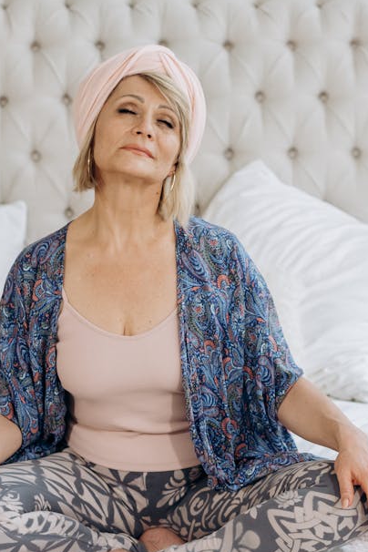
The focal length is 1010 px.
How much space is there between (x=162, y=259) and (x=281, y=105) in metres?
1.03

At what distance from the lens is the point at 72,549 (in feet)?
5.22

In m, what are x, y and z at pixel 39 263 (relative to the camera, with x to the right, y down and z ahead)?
(-0.26, -0.02, 1.83)

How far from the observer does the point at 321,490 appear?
1.53 meters

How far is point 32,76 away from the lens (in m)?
2.67

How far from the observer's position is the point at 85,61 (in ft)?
8.77

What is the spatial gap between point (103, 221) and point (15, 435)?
1.37 feet

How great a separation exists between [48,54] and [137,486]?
1365mm

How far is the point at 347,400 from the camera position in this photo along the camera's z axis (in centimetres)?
228

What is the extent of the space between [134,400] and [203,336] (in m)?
0.16

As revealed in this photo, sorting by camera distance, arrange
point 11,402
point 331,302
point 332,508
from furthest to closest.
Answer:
point 331,302 > point 11,402 > point 332,508

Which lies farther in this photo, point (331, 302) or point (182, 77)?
point (331, 302)

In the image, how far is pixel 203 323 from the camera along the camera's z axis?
1744 mm

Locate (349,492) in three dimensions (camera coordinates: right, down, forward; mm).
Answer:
(243, 318, 1498)

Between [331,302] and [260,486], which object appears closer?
[260,486]

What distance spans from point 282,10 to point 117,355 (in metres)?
1.36

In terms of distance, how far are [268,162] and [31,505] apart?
1.37m

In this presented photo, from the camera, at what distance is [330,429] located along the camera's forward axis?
1603mm

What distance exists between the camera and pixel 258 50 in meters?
2.70

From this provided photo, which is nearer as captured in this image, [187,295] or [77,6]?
[187,295]

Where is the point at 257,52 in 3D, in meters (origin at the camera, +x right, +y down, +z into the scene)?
(0.19, -0.60, 2.70)

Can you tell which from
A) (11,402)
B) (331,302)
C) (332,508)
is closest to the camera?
(332,508)

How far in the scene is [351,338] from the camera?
2.35 meters
